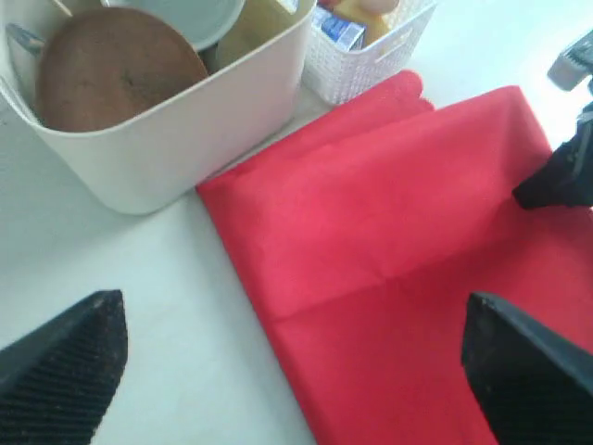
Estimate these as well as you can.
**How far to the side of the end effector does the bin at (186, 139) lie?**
Left: 3 in

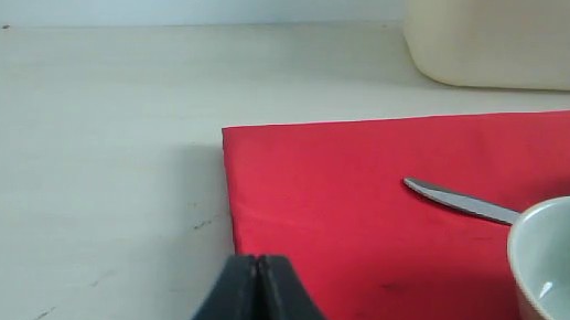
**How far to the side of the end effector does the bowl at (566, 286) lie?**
Right: 7 in

